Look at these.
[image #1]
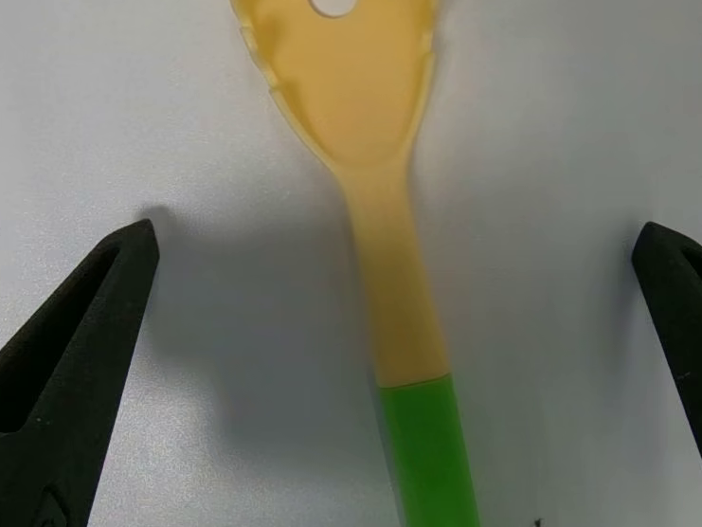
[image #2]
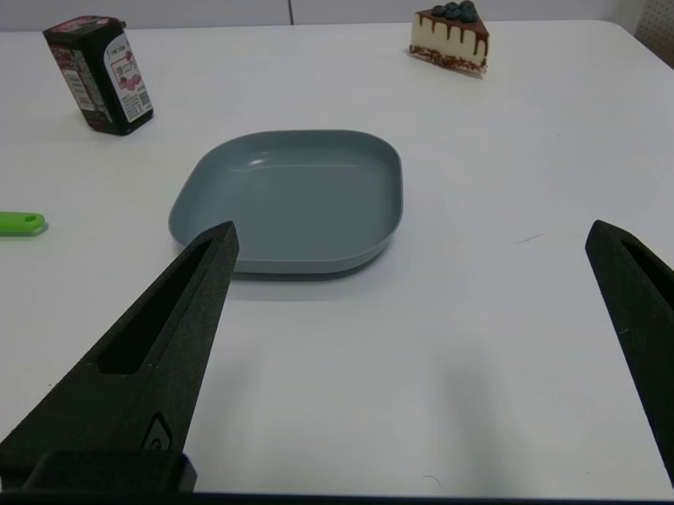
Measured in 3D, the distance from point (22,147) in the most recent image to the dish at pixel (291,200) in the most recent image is 9.7in.
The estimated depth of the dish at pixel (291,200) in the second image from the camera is 11.9in.
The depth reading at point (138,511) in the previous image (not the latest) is 5.0in.
